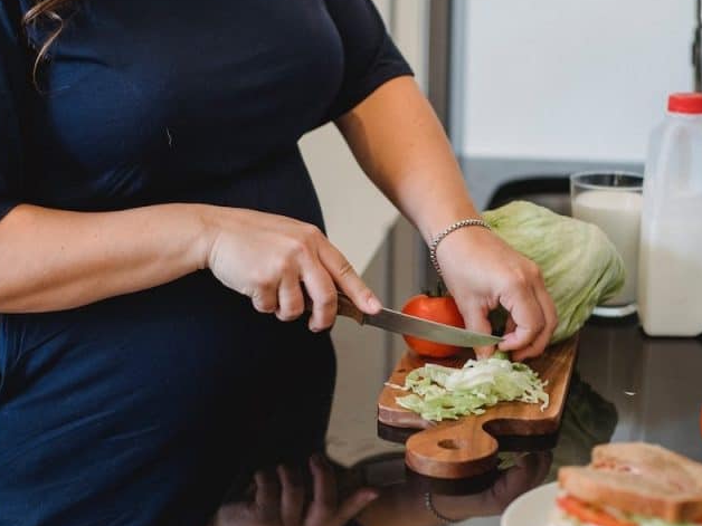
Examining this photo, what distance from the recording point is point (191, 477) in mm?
1239

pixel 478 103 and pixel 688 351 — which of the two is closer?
pixel 688 351

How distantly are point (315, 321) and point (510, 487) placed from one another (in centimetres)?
23

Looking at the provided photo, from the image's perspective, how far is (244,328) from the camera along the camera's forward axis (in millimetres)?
1382

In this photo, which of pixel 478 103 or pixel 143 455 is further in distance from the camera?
pixel 478 103

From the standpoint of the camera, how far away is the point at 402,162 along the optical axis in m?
1.61

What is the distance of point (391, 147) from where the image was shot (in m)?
1.63

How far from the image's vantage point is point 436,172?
1577mm

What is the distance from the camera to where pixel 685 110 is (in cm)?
149

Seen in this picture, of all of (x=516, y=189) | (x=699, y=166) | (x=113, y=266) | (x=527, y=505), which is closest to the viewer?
(x=527, y=505)

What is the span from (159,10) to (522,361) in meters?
0.50

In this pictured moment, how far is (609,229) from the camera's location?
1.64m

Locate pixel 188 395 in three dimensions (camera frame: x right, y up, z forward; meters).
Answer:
(-0.15, -0.13, 1.32)

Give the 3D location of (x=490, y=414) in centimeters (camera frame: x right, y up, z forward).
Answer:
(13, -14, 126)

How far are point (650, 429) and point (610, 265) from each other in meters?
0.29

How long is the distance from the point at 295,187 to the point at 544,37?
125cm

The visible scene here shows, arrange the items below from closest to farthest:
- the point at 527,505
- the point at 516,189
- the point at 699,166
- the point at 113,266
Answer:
the point at 527,505
the point at 113,266
the point at 699,166
the point at 516,189

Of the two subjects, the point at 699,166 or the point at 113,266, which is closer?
the point at 113,266

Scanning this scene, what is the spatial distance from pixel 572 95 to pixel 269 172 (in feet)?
4.27

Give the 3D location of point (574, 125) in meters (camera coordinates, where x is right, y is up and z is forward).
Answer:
(0.43, 0.26, 2.62)

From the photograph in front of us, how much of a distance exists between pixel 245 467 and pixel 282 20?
46cm

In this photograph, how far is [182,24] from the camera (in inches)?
51.0

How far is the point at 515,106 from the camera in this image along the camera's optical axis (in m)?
2.65
